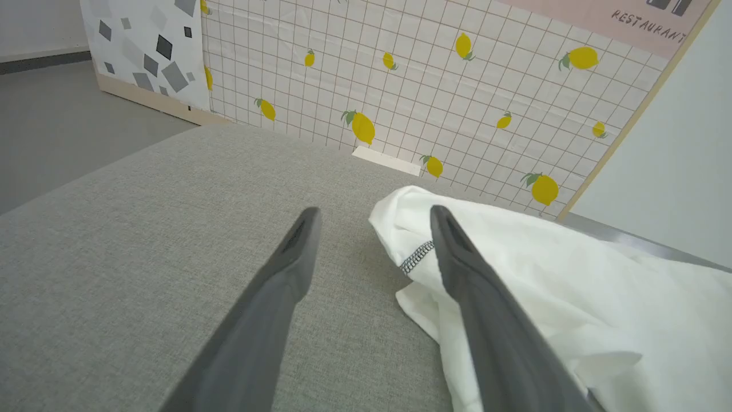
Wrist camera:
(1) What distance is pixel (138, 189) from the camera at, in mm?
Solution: roughly 262mm
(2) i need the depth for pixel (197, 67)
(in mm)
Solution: roughly 938mm
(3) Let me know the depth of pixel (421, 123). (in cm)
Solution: roughly 84.2cm
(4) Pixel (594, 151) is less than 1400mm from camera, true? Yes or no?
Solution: yes
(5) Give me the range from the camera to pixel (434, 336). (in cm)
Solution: roughly 19.5cm
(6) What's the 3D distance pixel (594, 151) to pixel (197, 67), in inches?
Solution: roughly 49.3in
